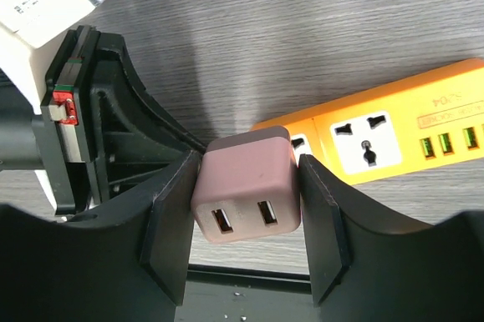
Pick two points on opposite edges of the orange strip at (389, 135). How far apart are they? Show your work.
Real size: about 5.5 cm
Endpoints: (378, 86), (398, 175)
Apparent size = sqrt((398 - 378)^2 + (175 - 86)^2) = 91 px
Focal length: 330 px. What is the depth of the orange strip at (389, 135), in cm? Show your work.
Depth = focal length * real size / apparent size = 330 * 5.5 / 91 = 19.9 cm
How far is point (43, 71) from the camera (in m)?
0.147
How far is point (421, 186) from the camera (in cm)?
22.3
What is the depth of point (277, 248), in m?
0.271
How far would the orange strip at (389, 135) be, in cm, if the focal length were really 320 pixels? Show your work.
Depth = focal length * real size / apparent size = 320 * 5.5 / 91 = 19.3 cm
